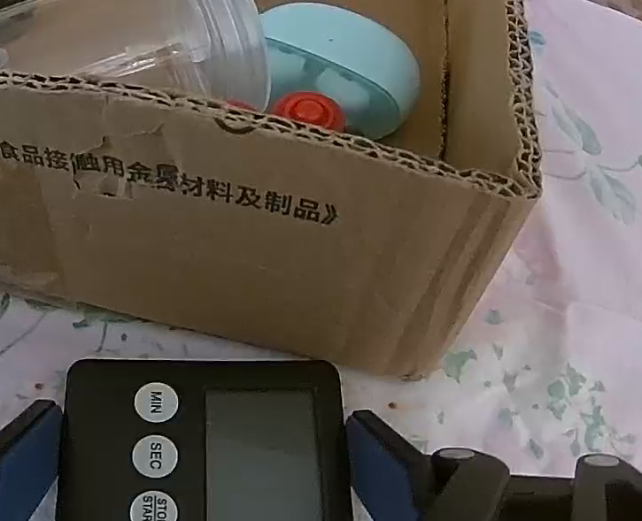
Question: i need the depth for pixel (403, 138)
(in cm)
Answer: 20.5 cm

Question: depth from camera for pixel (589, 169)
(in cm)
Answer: 24.1 cm

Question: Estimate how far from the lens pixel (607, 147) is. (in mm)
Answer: 252 mm

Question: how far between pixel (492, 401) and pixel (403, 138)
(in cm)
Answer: 8.5 cm

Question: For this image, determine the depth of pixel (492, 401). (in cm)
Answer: 17.5 cm

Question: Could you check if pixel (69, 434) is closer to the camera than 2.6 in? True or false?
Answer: false

